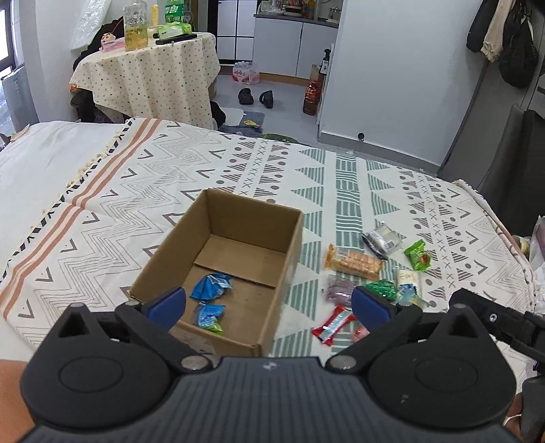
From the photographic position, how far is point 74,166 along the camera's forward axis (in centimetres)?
56.1

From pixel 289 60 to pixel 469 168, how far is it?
2050 millimetres

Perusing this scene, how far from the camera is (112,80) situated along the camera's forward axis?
0.660m

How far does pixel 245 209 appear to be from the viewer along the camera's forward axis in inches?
14.80

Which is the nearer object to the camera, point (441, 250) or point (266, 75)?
point (441, 250)

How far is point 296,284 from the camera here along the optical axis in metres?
0.388

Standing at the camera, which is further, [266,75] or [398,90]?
[266,75]

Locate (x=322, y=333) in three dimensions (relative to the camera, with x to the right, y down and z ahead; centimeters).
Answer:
(7.4, 14.7, 32.5)

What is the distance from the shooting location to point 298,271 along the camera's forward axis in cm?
40.4

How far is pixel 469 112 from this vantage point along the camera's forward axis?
112.3 cm

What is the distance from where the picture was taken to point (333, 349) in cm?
31.5

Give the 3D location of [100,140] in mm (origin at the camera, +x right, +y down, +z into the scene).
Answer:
(-540, -279, 648)

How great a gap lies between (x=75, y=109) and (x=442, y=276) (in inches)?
74.99

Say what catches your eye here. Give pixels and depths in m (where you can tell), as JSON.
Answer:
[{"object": "dotted cloth", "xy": [153, 68], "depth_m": 0.666}, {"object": "box", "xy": [218, 272]}, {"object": "pale packet", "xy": [408, 279], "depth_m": 0.383}, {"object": "bedspread", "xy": [136, 190], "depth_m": 0.511}]

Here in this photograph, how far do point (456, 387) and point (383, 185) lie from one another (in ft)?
2.017

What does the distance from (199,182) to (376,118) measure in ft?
4.464

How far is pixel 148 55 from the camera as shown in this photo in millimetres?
621

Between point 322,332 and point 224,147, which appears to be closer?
point 322,332
